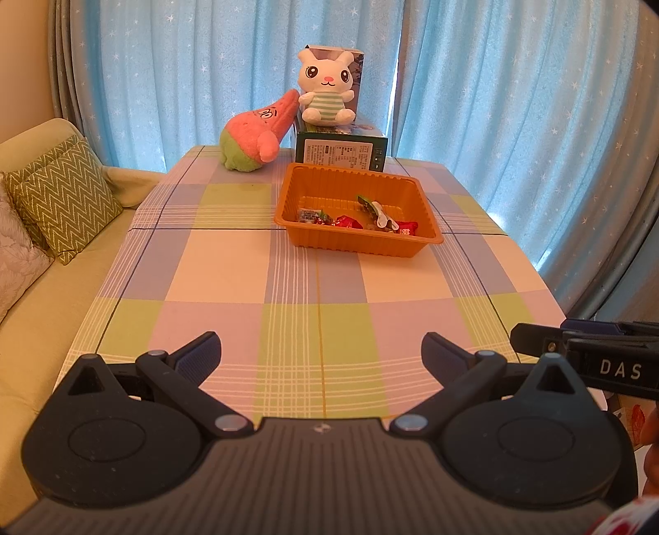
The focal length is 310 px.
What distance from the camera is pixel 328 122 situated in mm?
641

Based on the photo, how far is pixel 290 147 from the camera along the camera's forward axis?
0.896 m

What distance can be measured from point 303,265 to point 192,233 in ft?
0.711

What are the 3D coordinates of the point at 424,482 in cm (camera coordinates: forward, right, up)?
(4.1, 1.8, -3.9)

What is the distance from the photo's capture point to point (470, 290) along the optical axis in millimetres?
487

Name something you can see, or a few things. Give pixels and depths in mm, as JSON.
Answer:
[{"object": "green box", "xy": [340, 155], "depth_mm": 667}, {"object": "orange tray", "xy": [424, 236], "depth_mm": 527}, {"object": "white bunny plush", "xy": [328, 92], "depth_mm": 606}]

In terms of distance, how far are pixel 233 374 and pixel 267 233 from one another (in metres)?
0.281

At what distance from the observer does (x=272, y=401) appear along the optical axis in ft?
1.041

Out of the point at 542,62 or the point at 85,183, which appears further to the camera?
the point at 85,183

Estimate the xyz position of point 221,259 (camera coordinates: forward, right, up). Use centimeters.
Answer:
(48.7, -16.5, 0.1)

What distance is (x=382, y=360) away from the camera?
14.69 inches

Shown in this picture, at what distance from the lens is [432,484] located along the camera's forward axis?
0.040 meters

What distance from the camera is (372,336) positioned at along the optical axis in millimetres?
402

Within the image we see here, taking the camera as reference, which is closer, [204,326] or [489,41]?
[204,326]

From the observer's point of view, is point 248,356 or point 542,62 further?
point 542,62

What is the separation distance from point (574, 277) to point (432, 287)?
1166 millimetres

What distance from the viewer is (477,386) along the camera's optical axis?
71 millimetres

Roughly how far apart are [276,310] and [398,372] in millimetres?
184
